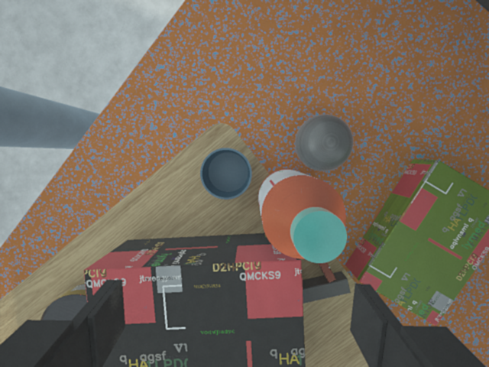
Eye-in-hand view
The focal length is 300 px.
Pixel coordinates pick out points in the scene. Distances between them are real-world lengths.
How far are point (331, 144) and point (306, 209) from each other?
Approximately 115 mm.
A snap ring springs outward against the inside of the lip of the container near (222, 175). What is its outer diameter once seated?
Approximately 48 mm.
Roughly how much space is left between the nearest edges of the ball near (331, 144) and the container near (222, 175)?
Approximately 49 mm.
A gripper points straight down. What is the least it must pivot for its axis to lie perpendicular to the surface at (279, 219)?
Approximately 62 deg.
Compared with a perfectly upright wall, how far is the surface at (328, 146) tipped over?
Approximately 81 deg.
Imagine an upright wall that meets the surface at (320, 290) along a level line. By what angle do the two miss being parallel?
Approximately 89 deg.
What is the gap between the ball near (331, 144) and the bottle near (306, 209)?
Approximately 8 mm.
